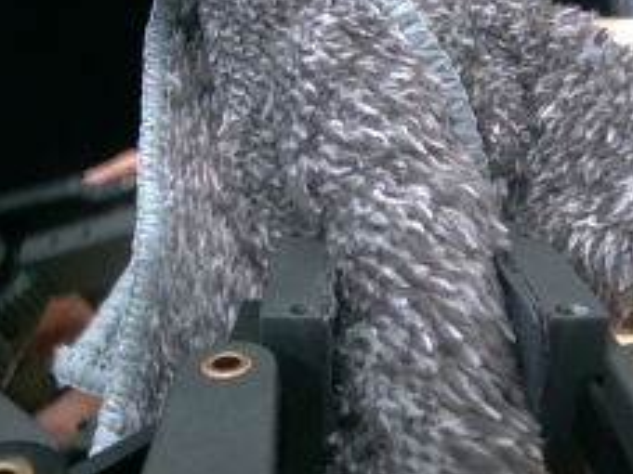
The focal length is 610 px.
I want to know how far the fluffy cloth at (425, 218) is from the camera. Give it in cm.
8.6 centimetres
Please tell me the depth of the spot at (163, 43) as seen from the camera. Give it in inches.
5.8 inches
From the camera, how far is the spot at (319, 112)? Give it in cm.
10.2 centimetres
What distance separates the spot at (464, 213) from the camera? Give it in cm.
8.7 centimetres
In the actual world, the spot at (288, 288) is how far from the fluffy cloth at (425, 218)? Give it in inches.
0.9 inches
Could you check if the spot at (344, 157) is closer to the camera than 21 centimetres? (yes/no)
yes
